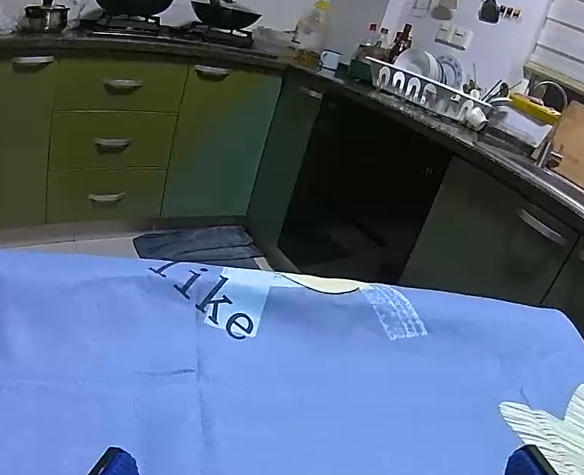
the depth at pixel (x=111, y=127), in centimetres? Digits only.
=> 147.8
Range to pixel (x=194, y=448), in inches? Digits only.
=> 8.3
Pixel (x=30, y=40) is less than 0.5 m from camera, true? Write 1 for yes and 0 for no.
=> 0
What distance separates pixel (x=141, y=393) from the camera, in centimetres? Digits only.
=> 23.3
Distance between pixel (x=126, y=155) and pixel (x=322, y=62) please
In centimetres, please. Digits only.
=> 102.9
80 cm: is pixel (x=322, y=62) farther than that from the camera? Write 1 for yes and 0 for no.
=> 1
